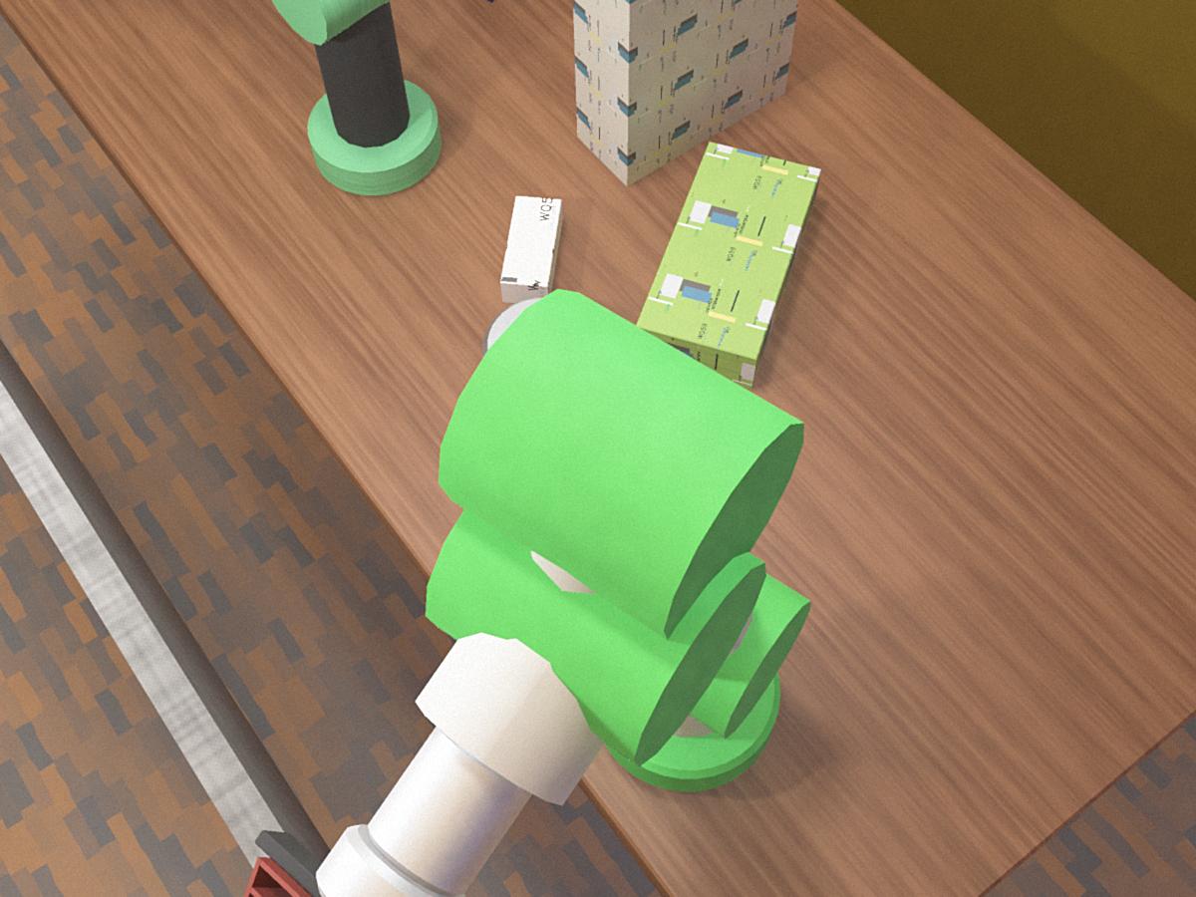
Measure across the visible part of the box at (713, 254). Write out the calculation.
Physical span ≈ 9.1 cm
Edges: (670, 240), (788, 280)
Span in pixels = √((788 - 670)² + (280 - 240)²) = 125 px
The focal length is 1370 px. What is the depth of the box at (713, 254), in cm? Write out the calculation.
Distance = focal length · physical span / span in pixels = 1370 · 9.1 / 125 = 99.7 cm
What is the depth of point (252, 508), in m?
1.69
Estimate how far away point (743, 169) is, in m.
1.04
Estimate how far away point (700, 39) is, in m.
1.00
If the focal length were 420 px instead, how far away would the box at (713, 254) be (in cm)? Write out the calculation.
Distance = focal length · physical span / span in pixels = 420 · 9.1 / 125 = 30.6 cm
